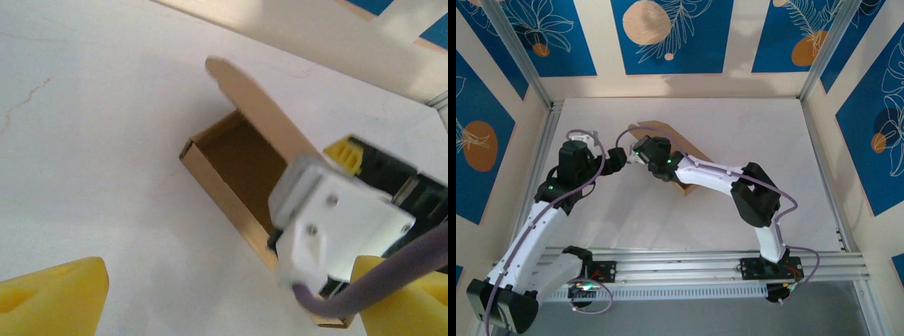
Distance between end-effector fingertips and the paper box at (227, 157)?

30.9 centimetres

